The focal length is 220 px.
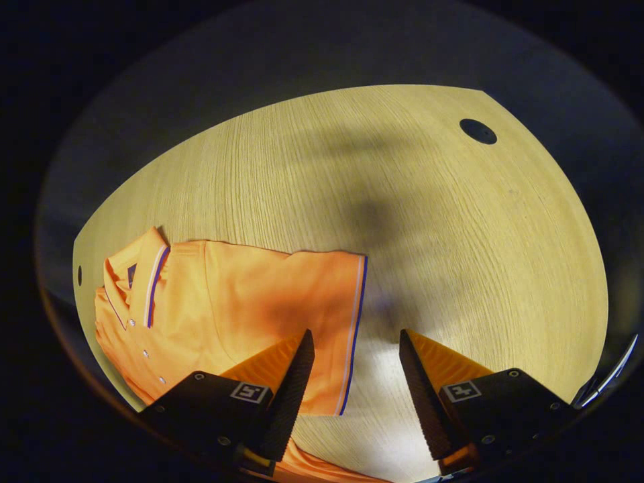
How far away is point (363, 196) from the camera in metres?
0.17

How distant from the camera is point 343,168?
185 millimetres

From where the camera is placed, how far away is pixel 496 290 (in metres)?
0.13

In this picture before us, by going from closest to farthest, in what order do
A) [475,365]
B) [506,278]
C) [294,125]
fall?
[475,365] < [506,278] < [294,125]

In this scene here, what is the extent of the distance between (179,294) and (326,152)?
0.691ft

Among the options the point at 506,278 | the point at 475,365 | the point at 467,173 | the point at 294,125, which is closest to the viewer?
the point at 475,365

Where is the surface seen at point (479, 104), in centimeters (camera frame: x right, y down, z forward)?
(23.5, -25.2, 20.3)

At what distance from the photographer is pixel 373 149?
18.9 centimetres

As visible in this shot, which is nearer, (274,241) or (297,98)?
(274,241)

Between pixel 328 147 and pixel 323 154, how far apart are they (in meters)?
0.01

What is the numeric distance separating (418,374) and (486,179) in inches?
8.15

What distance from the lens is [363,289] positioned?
0.15 meters

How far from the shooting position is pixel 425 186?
0.553 feet

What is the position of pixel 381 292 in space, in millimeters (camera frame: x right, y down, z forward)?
(42, 42, 147)

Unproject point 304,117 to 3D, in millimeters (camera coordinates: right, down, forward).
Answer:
(-27, -167, 219)

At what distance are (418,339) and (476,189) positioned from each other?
6.33 inches

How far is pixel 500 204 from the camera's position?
0.15 metres

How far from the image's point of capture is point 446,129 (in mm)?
189

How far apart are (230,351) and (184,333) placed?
58mm

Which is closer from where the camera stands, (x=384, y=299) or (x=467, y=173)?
(x=384, y=299)

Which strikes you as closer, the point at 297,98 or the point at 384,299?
the point at 384,299

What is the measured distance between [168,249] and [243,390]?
0.629ft

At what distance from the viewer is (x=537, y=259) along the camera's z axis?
5.04 inches
